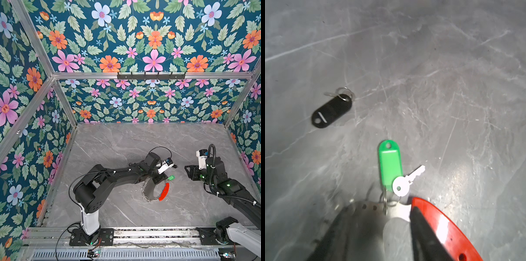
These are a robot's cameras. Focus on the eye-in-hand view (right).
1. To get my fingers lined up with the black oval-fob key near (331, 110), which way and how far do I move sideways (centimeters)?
left: 5.3 centimeters
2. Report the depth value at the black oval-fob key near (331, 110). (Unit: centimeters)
approximately 16.2 centimeters
